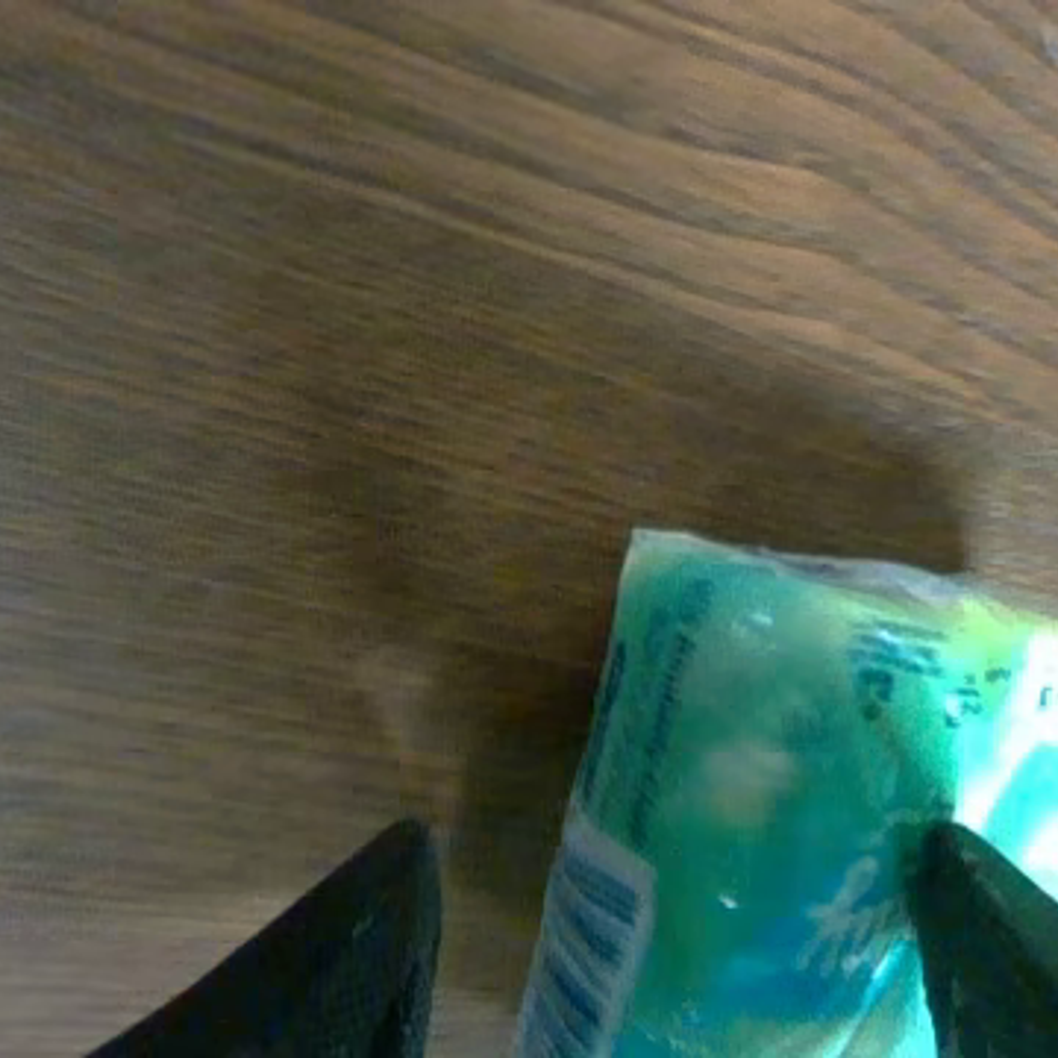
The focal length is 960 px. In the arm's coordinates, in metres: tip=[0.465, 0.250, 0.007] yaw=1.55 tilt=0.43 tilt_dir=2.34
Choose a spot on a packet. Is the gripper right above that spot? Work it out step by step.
Packet: at (847, 703)
Spot straight below the gripper: (671, 875)
Offset right in the picture ~ 0.011 m
Offset up in the picture ~ 0.022 m
Picture right, in the arm's axes = (cos(yaw), sin(yaw)) = (cos(1.55), sin(1.55)) = (0.021, 1.000)
Picture up, in the arm's axes = (-sin(yaw), cos(yaw)) = (-1.000, 0.021)
Move = offset right * picture right + offset up * picture up = 0.011 * (0.021, 1.000) + 0.022 * (-1.000, 0.021) = (-0.022, 0.011) m
New position = tip + move = (0.465, 0.250) + (-0.022, 0.011) = (0.443, 0.261) m
Distance to move = sqrt((-0.022)**2 + 0.011**2) = 0.025 m
Lined up (within 0.02 m)? 0.025 >= 0.02, so no
